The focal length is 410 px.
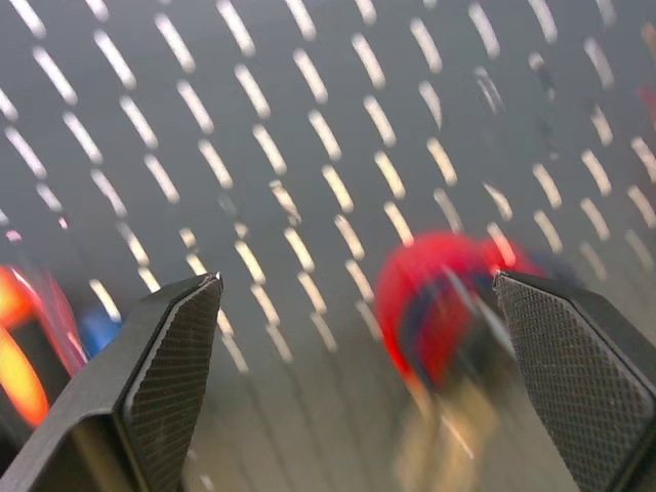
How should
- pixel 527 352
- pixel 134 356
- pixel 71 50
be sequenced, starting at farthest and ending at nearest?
pixel 71 50, pixel 527 352, pixel 134 356

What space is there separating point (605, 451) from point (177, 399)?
74mm

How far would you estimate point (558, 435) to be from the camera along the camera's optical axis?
3.07 inches

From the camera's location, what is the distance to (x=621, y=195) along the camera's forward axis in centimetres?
18.6

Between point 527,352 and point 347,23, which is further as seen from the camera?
point 347,23

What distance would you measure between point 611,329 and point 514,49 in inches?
5.29

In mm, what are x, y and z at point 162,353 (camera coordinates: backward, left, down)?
(-68, 28, 18)

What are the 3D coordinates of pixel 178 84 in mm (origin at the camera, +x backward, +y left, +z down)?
(-158, 59, -65)

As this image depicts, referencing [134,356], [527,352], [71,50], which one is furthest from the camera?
[71,50]

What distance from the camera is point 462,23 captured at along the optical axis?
15.5cm

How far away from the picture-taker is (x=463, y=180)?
0.179 m

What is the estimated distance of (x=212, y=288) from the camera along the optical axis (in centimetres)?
9.5

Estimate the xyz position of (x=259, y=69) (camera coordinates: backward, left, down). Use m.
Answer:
(-0.158, 0.027, -0.071)

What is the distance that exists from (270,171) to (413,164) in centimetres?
6.2

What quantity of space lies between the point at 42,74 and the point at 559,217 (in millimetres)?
230

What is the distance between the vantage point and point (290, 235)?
18.2 cm

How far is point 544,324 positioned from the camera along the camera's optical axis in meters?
0.082

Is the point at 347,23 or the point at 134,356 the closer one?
the point at 134,356

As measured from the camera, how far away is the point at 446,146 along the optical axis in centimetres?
17.3

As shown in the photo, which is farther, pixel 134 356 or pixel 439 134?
pixel 439 134

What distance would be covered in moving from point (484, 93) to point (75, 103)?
166 millimetres

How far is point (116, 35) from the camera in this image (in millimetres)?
150

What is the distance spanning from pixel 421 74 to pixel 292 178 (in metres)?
0.068
